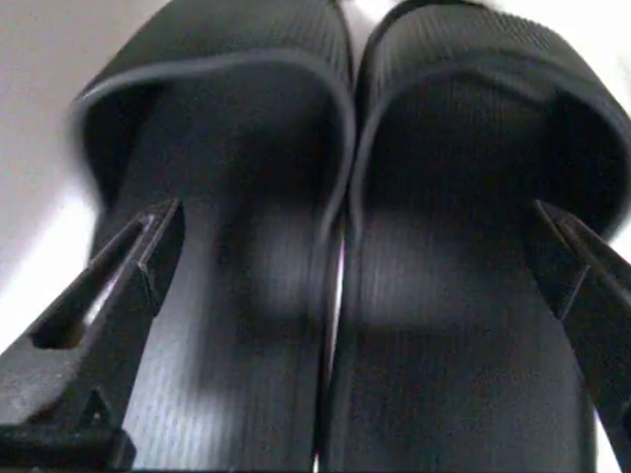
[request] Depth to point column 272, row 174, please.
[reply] about 0.169m
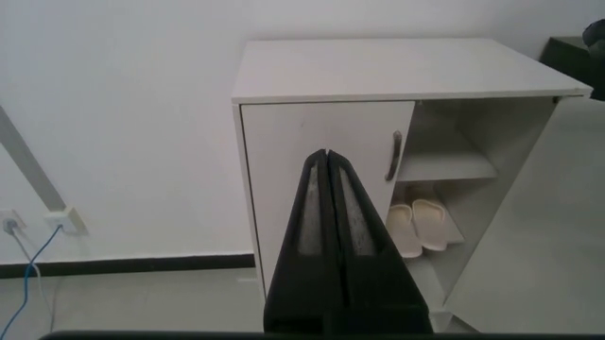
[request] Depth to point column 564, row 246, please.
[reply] about 0.608m
